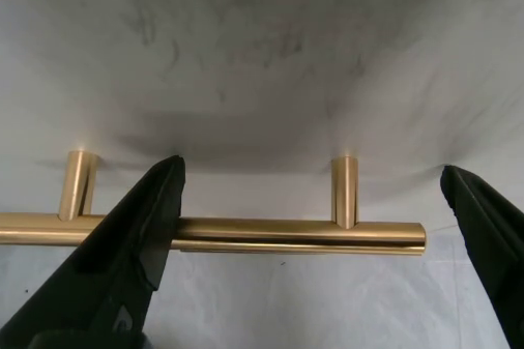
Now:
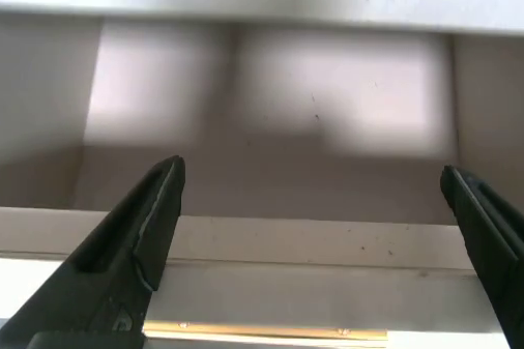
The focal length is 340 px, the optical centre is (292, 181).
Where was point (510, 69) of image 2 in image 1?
out of view
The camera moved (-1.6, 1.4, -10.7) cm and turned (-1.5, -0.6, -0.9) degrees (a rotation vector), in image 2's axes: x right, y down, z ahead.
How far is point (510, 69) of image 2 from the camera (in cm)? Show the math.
Same point in image 1: out of view, so can't triangulate
Estimated depth ≈ 20.7 cm
